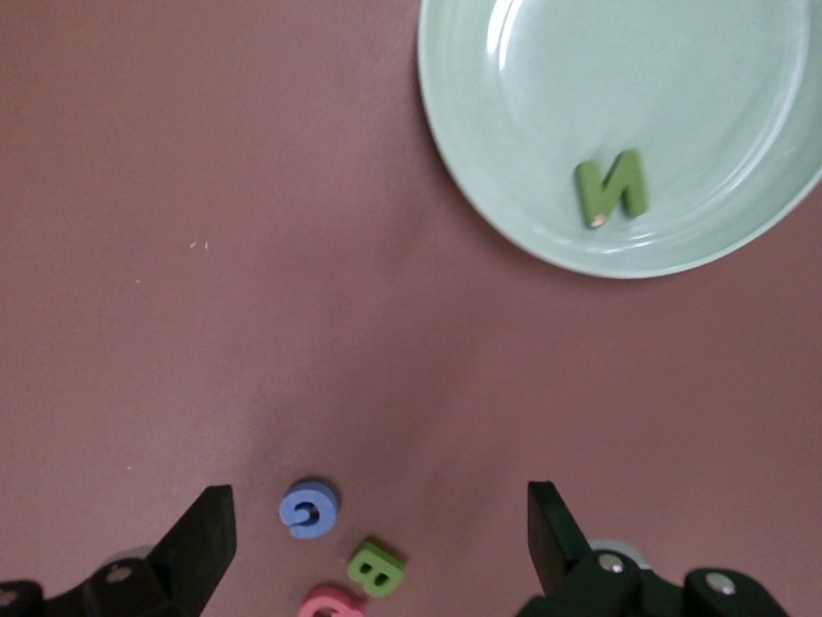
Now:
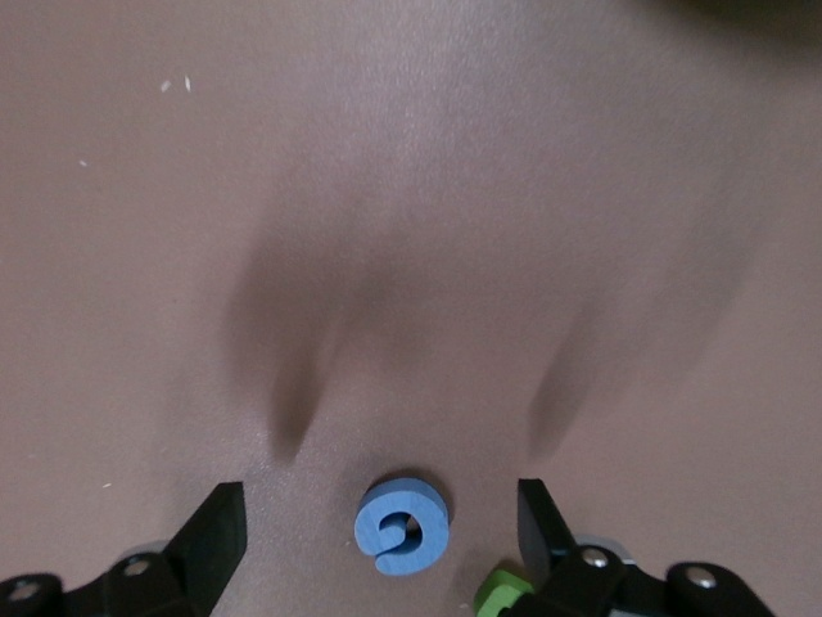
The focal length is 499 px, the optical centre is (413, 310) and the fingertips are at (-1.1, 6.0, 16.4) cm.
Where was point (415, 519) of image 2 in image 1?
[316, 507]
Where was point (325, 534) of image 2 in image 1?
[262, 510]
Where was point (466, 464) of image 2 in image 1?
[353, 476]
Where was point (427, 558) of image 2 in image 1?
[321, 530]
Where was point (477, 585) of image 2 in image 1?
[351, 548]
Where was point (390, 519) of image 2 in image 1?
[301, 505]
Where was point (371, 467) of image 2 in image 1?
[294, 473]
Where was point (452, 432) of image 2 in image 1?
[344, 457]
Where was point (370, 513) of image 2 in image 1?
[290, 501]
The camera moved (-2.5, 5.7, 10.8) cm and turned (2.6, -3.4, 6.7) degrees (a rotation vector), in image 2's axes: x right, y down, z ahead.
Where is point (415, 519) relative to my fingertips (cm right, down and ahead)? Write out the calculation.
Same point in image 1: (316, 507)
Lens distortion: small
Corrected for the turn = (316, 507) rotated by (-2.6, 3.4, -6.7) degrees = (370, 540)
Parallax in x = 370 - 415 = -45 px
Pixels from centre = 370 - 413 = -43 px
Depth = (focal length * move right - pixels from centre * move ahead) / parallax = (499 * (-2.5) - (-43) * 10.8) / (-45) = (-1247.5 - (-464.4)) / (-45) = -783.1 / (-45) = 17.4 cm
Right of the camera = (x - centre x) * depth / focal length = (415 - 413) * 17.4 / 499 = 0.1 cm
Down from the camera = (y - centre y) * depth / focal length = (519 - 310) * 17.4 / 499 = 7.3 cm
Offset = (right, down, depth) - fingertips = (0.1, 7.3, 17.4) - (-1.1, 6.0, 16.4) = (1.2, 1.3, 1.0) cm
Is that point where the fingertips would close? maybe
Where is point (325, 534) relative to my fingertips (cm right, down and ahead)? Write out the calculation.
Same point in image 1: (262, 510)
Lens distortion: small, but the parallax is too slight for a reliable depth
Depth by eye: about 17.5 cm
Right of the camera = (x - centre x) * depth / focal length = (325 - 413) * 17.5 / 499 = -3.1 cm
Down from the camera = (y - centre y) * depth / focal length = (534 - 310) * 17.5 / 499 = 7.9 cm
Offset = (right, down, depth) - fingertips = (-3.1, 7.9, 17.5) - (-1.1, 6.0, 16.4) = (-2.0, 1.9, 1.1) cm
Is that point where the fingertips would close? no
